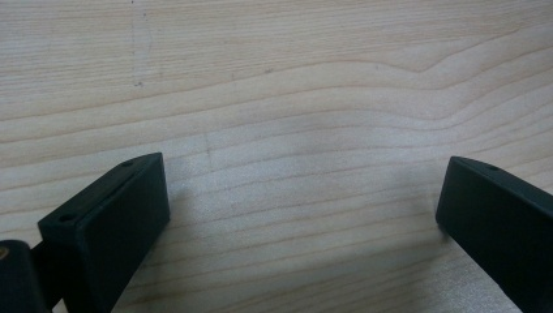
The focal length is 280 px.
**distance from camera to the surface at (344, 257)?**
roughly 95 mm

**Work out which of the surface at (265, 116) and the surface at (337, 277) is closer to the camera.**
the surface at (337, 277)

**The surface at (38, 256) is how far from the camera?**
roughly 57 mm

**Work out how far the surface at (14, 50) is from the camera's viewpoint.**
roughly 132 mm

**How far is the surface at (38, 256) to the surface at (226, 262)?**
roughly 51 mm

